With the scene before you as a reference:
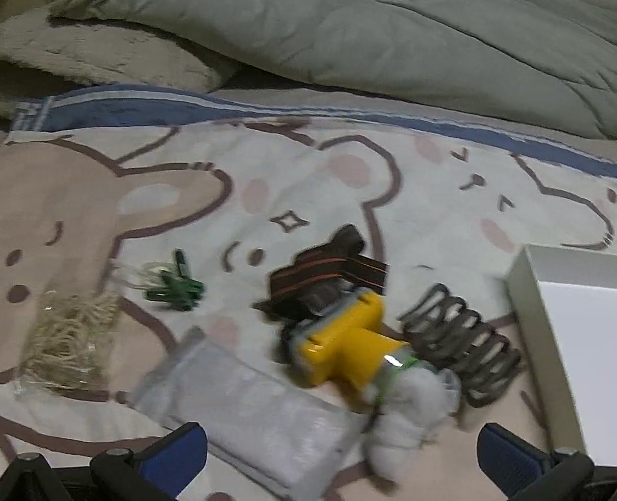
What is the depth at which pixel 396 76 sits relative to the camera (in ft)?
1.989

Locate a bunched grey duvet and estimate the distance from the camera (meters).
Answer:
(398,29), 0.605 meters

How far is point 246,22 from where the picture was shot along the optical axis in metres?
0.541

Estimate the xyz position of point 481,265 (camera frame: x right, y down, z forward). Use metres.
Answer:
(0.170, 0.010, 0.383)

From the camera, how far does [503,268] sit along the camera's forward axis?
0.383 metres

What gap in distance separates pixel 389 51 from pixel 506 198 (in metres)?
0.315

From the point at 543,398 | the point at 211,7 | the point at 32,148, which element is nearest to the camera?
the point at 543,398

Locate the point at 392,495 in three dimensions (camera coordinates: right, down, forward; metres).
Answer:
(0.054, 0.158, 0.228)

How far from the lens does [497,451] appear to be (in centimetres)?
11.2

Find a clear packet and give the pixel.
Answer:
(250, 414)

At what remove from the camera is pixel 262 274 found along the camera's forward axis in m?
0.358

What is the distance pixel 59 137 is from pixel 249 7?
322 mm

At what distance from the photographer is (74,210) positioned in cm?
39.9

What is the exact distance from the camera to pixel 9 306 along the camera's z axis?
30.2 cm

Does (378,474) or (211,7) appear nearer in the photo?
(378,474)

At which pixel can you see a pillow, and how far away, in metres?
(85, 57), 0.477 metres

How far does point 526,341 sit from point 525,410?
0.215 feet

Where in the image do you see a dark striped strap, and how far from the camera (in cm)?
(327, 277), 30.6 cm

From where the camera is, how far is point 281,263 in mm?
367

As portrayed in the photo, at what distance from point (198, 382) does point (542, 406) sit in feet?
0.894

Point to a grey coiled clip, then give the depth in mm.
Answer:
(464, 354), 268 mm

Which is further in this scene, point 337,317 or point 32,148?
point 32,148

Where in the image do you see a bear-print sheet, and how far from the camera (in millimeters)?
(288, 178), 441 millimeters
